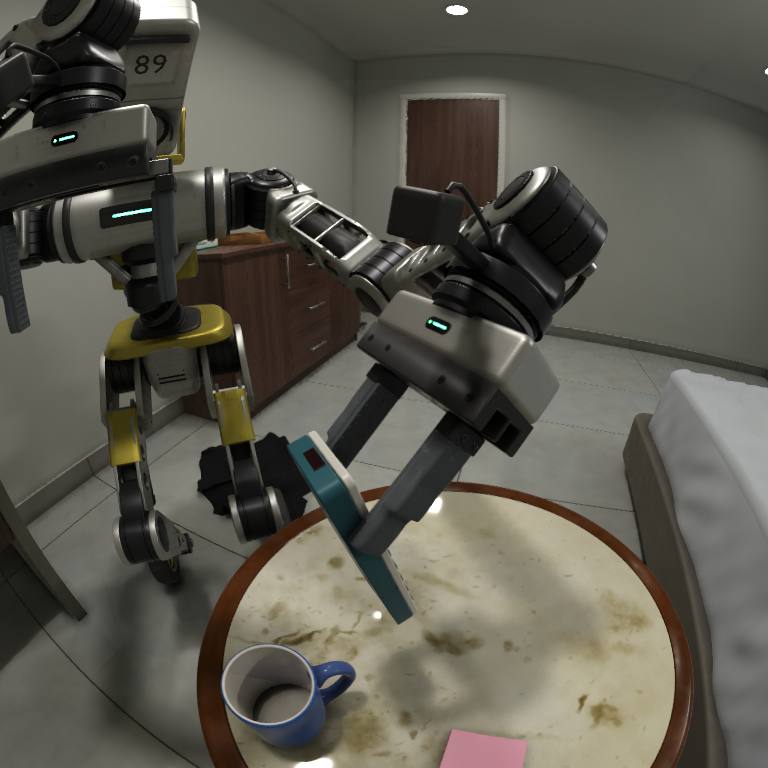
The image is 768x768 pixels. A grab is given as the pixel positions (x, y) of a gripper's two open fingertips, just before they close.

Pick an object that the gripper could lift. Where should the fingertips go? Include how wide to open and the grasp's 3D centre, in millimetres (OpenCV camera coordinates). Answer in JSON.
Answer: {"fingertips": [[249, 733], [326, 694]], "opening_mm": 90, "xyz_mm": [-94, 323, 273]}

